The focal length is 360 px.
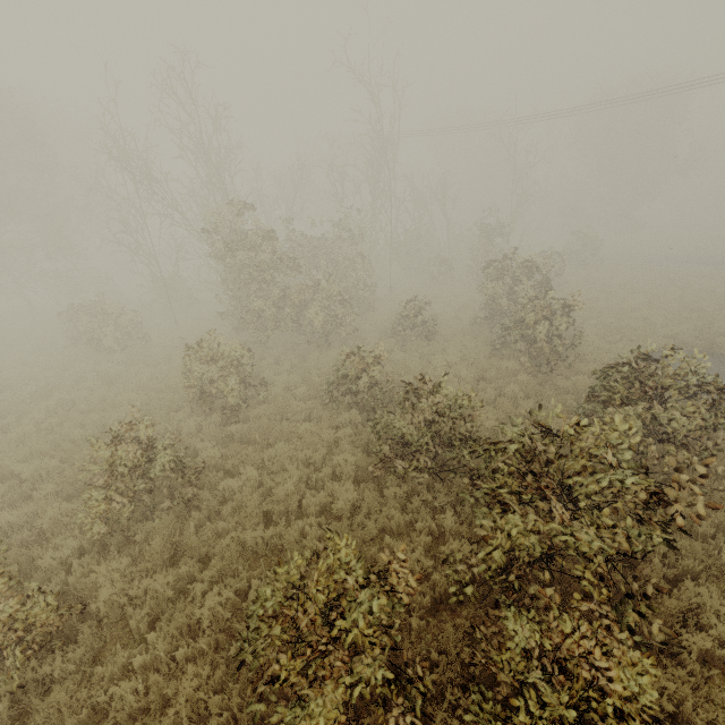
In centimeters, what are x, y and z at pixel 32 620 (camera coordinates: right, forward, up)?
(-450, 494, -351)

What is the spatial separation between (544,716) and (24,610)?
6.24 meters

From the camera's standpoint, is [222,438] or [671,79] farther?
[671,79]

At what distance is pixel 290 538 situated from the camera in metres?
6.36

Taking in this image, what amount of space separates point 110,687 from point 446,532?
543cm

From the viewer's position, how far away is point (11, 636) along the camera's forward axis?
4676 millimetres

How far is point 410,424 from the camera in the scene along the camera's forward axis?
7.39m

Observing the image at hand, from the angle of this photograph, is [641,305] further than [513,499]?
Yes

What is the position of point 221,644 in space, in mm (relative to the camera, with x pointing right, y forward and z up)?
(-2079, 5344, -4150)

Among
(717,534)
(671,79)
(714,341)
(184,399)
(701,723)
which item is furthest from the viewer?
(671,79)

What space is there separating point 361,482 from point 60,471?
7.75m

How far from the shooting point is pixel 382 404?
10.2 meters

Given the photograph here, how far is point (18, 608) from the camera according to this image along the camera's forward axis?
16.3 ft

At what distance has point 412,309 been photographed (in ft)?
53.8

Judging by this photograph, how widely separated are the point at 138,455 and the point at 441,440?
6.03 m

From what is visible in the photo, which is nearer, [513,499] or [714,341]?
[513,499]

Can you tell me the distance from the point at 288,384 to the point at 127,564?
748 cm

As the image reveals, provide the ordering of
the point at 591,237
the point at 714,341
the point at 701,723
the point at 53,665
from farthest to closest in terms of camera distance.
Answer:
1. the point at 591,237
2. the point at 714,341
3. the point at 53,665
4. the point at 701,723

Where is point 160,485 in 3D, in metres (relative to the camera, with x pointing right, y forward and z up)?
(-4.62, 8.27, -2.81)

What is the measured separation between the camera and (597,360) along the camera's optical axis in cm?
1322

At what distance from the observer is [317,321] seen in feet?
50.7
